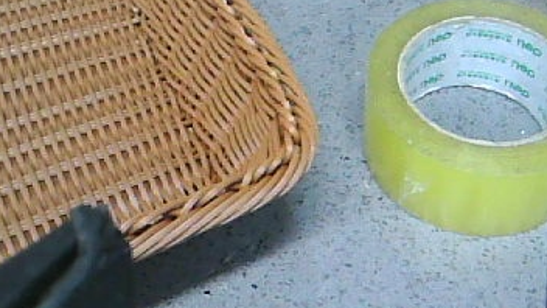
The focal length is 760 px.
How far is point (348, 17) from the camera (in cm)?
44.2
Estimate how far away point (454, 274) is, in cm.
33.4
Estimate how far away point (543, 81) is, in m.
0.376
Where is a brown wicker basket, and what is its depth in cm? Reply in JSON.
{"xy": [69, 50], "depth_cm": 39.7}
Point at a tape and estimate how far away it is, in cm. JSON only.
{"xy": [470, 185], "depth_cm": 32.0}
